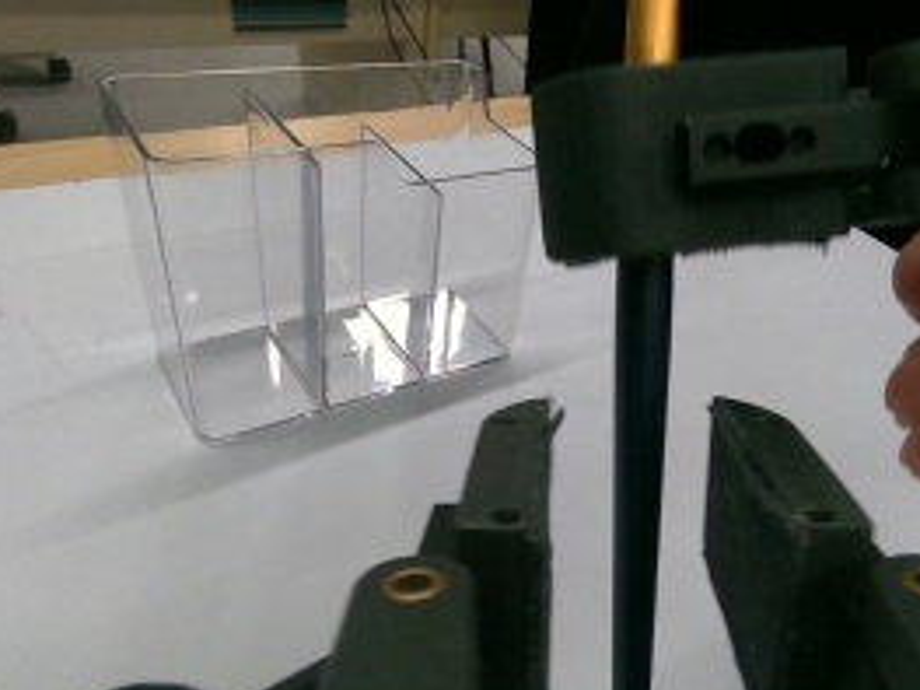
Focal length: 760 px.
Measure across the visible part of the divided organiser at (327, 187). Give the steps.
Real span ≈ 11.4 cm
Opposite edges: (304, 68), (374, 393)
Apparent span = sqrt((374 - 304)^2 + (393 - 68)^2) = 332 px
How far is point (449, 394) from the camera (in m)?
0.30
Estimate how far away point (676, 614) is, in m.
0.24
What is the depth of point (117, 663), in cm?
19.7
